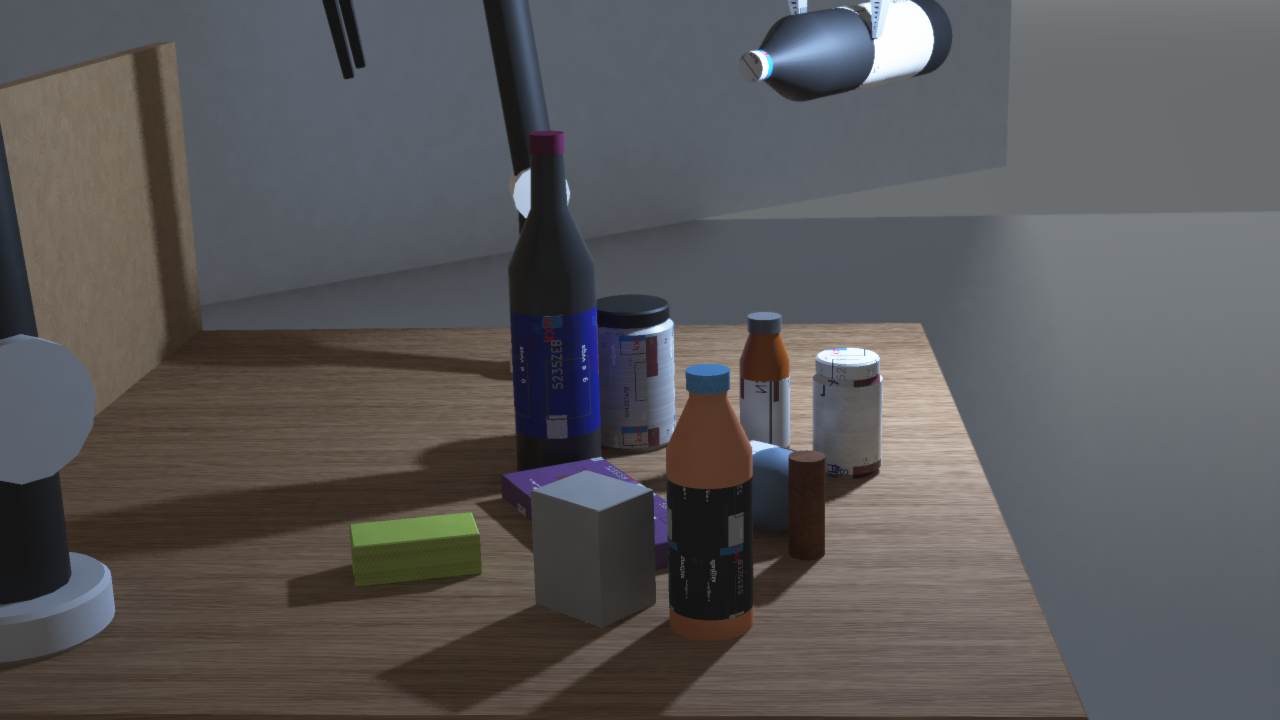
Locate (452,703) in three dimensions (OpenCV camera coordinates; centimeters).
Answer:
(-12.0, 22.0, 108.2)

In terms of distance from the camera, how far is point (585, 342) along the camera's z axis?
146.2 centimetres

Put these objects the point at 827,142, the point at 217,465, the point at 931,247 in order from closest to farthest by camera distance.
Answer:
the point at 217,465
the point at 931,247
the point at 827,142

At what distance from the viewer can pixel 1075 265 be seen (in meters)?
5.04

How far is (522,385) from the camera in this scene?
4.831 ft

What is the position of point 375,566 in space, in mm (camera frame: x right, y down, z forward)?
(-198, 154, 1265)

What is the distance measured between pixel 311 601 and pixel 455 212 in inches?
161.64

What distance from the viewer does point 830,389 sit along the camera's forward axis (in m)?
1.45

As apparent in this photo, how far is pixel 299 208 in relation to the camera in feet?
16.26

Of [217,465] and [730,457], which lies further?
[217,465]

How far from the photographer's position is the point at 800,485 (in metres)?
1.28

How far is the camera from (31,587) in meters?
1.17

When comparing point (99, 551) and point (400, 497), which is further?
point (400, 497)

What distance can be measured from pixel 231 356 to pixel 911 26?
0.84 m

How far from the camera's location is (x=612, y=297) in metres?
1.58

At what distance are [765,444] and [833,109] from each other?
191.02 inches

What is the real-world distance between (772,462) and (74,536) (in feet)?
1.88
